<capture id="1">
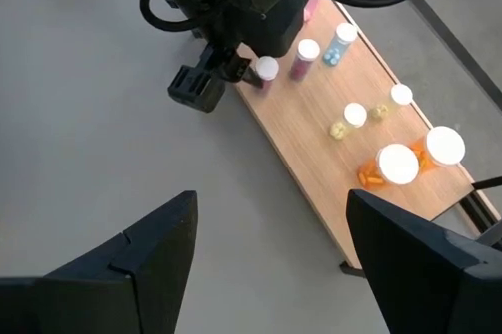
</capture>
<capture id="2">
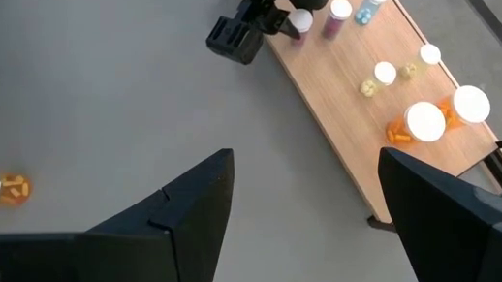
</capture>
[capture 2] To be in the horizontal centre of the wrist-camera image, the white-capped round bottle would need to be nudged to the left.
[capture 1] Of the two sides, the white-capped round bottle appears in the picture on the right.
